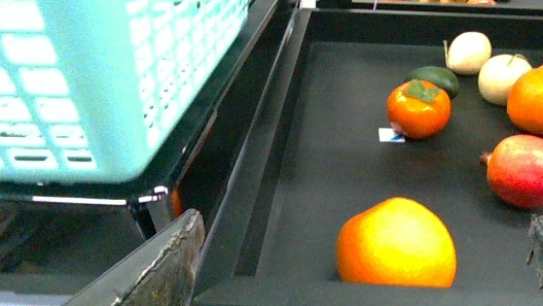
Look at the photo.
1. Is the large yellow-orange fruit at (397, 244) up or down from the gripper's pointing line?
To aim directly at the large yellow-orange fruit at (397, 244), the end effector must shift, in its own frame, down.
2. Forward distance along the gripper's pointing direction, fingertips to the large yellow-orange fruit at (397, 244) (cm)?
The large yellow-orange fruit at (397, 244) is 15.3 centimeters ahead.
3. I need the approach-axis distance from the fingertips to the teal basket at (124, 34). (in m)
0.108 meters ahead.
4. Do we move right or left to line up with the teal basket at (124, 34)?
left
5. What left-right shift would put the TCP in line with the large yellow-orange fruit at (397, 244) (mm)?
Probably 44 millimeters right.
